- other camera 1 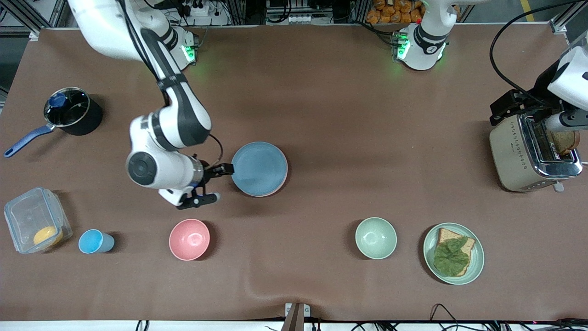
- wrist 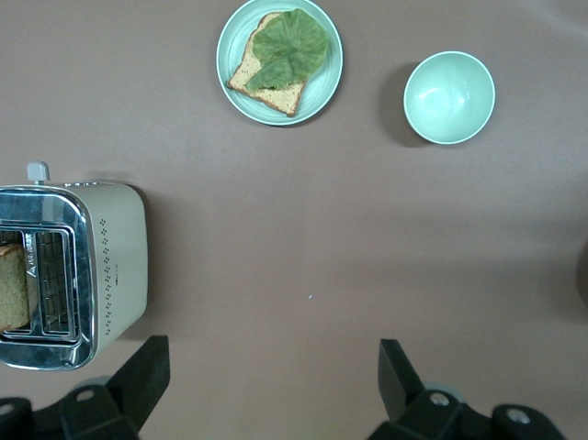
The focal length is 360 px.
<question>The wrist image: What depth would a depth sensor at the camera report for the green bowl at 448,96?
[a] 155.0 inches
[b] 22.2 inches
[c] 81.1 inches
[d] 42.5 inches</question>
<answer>b</answer>
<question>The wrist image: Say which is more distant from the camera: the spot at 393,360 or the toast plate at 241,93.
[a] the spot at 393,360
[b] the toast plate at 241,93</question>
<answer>b</answer>
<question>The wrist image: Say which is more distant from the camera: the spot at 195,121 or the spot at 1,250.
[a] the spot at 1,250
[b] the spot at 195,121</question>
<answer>b</answer>
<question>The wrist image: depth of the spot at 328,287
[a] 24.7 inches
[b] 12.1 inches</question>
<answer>a</answer>
